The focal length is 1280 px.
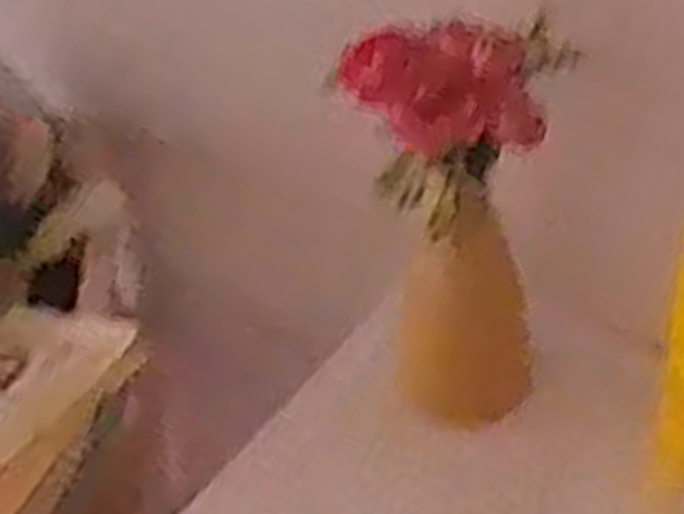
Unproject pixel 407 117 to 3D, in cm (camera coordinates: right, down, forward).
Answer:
(2.9, -6.1, 55.8)

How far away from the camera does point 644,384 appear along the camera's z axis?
0.675 m

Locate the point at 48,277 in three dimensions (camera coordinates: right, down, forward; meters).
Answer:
(-0.173, 0.011, 0.785)

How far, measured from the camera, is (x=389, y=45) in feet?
1.878

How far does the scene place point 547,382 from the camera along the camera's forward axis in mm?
688

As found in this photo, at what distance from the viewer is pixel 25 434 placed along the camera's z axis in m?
0.650

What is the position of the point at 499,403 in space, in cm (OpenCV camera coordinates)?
(8.3, 7.7, 67.5)

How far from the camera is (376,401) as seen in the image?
2.222 feet

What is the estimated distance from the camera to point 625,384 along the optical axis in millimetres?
677

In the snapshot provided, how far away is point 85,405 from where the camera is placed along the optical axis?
2.221ft

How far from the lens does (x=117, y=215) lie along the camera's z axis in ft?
2.651

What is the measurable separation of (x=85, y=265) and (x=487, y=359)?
269 mm

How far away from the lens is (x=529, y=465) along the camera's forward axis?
2.193 feet

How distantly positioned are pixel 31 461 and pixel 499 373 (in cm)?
23.6

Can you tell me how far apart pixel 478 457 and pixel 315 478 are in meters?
0.085

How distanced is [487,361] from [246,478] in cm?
13.5
